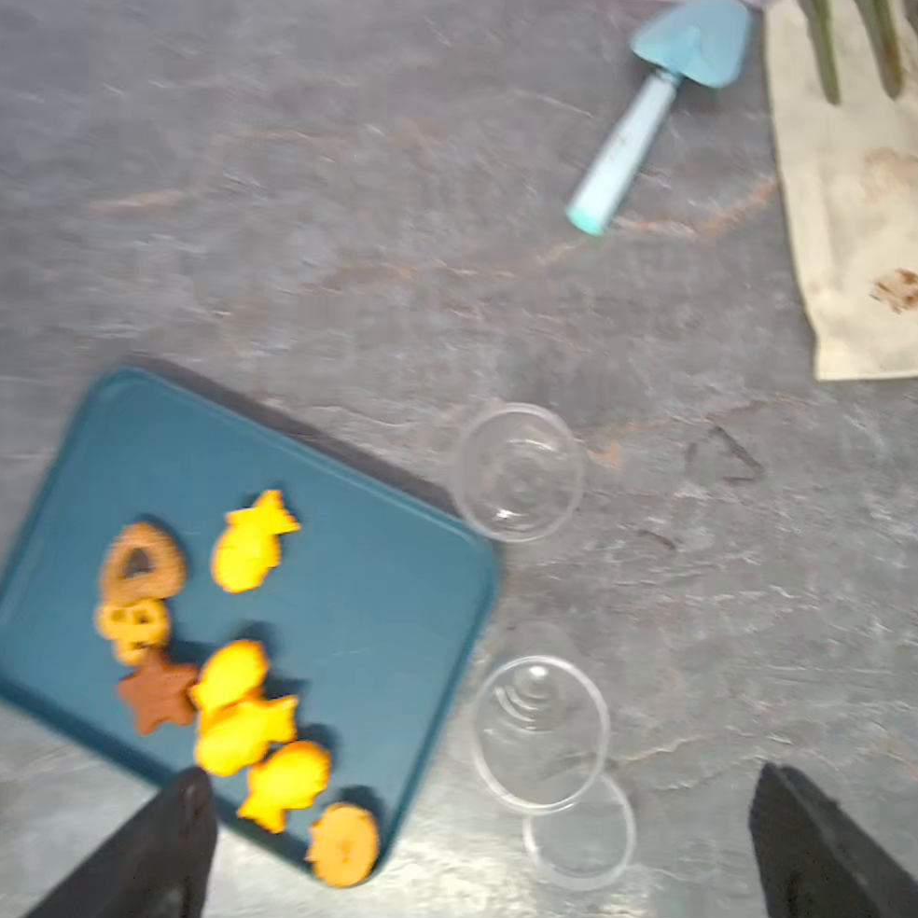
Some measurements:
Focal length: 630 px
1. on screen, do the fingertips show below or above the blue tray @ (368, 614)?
below
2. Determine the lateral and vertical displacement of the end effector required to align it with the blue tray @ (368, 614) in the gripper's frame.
3.0 inches to the left, then 7.2 inches down
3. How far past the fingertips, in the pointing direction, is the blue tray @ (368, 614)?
approx. 10.3 inches
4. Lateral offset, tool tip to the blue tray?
3.0 inches to the left
